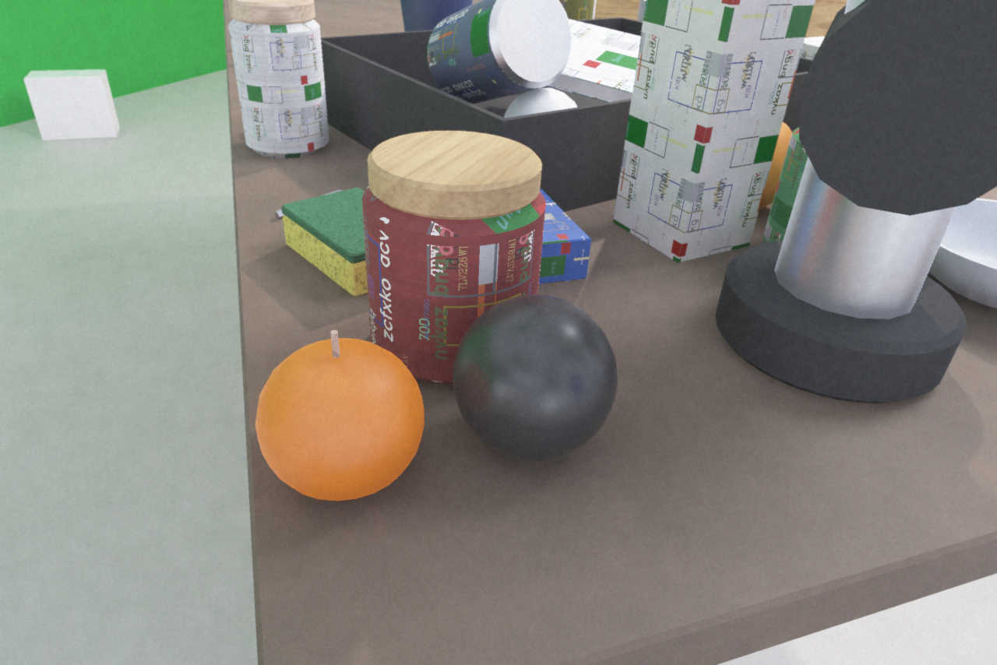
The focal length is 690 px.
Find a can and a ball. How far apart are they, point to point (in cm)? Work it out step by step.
Can: at (499, 48), depth ≈ 49.8 cm
Ball: at (534, 377), depth ≈ 24.8 cm
Gap across the image ≈ 22.1 cm
Depth gap = 49.8 - 24.8 = 25.0 cm
Distance = √(gap across the image² + depth gap²) = √(22.1² + 25.0²) = 33.4 cm
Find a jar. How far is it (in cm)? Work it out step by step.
Position in the image: (280, 76)
Edges: (237, 81), (322, 73)
Span in the image = √((322 - 237)² + (81 - 73)²) = 85 px
Real span ≈ 6.7 cm
Depth = focal length × real span / span in the image = 690 × 6.7 / 85 = 54.4 cm
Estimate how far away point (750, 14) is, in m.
0.376
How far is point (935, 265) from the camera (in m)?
0.414
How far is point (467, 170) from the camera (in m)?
0.289
